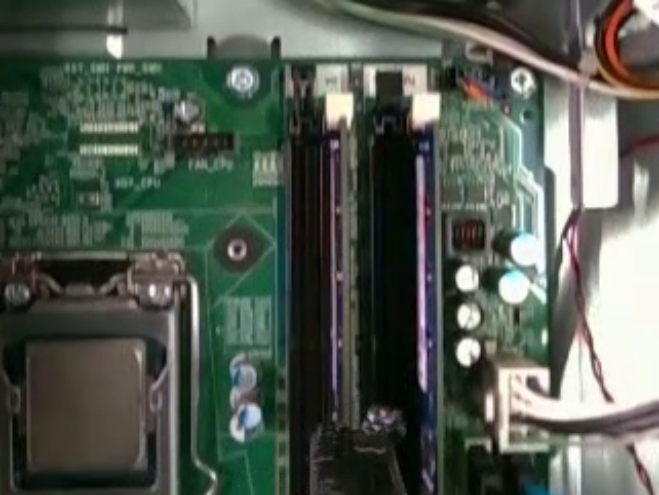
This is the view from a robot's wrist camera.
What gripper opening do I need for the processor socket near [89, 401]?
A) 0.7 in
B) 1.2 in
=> B
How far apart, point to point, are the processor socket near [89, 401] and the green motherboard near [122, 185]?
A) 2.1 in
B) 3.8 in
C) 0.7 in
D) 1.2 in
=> A
